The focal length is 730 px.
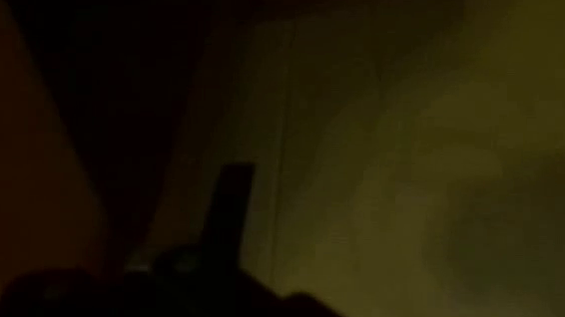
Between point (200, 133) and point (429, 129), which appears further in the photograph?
point (429, 129)

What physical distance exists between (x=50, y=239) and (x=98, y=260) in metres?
0.046

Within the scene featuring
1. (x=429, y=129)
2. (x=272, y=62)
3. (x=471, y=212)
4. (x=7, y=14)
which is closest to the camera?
(x=7, y=14)

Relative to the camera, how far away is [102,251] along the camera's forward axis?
0.385 metres

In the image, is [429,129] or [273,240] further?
[429,129]

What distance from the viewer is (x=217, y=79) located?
0.582 metres

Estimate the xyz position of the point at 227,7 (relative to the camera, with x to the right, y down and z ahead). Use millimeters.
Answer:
(-53, -145, 696)

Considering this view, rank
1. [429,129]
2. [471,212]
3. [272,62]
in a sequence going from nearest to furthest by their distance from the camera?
[471,212], [429,129], [272,62]

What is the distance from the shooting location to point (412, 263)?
0.461 metres

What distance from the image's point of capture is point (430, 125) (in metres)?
0.570

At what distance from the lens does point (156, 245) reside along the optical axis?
394mm

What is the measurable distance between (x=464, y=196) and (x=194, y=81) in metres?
0.204

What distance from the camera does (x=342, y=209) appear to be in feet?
1.694

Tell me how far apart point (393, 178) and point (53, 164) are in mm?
260

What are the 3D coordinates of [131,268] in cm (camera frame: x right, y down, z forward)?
(-7.5, 5.4, 37.5)

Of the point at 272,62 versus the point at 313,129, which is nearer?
the point at 313,129

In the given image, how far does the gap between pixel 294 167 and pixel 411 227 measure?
119 mm

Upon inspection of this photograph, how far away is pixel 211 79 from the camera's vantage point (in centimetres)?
56.9

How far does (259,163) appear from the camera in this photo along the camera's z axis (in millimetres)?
586

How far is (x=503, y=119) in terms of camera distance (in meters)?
0.551

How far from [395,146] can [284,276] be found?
0.143 meters

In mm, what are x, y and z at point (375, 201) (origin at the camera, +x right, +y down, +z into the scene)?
(66, 30, 515)

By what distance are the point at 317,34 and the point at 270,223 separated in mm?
274
